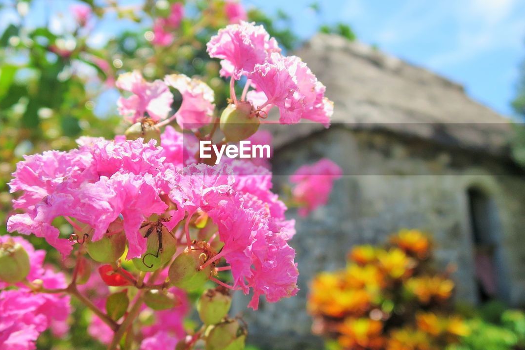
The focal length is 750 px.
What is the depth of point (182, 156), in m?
0.208
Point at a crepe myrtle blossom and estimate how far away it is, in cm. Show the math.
Position in the image: (142, 196)
Opposite edges: (14, 173), (288, 238)
Apparent size = √((288 - 14)² + (238 - 173)²) = 282 px
Real size ≈ 7.4 cm
Distance from the camera = focal length · real size / apparent size = 750 · 7.4 / 282 = 19.7 cm
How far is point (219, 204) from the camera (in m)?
0.195
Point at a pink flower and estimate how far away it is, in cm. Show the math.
Position in the image: (90, 190)
Opposite edges: (13, 203), (162, 179)
Apparent size = √((162 - 13)² + (203 - 179)²) = 151 px
Real size ≈ 3.9 cm
Distance from the camera = focal length · real size / apparent size = 750 · 3.9 / 151 = 19.4 cm
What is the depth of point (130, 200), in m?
0.192
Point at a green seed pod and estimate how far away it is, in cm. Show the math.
Position in the image: (156, 248)
Opposite edges: (146, 270), (164, 227)
Apparent size = √((164 - 146)² + (270 - 227)²) = 47 px
Real size ≈ 1.2 cm
Distance from the camera = focal length · real size / apparent size = 750 · 1.2 / 47 = 19.1 cm
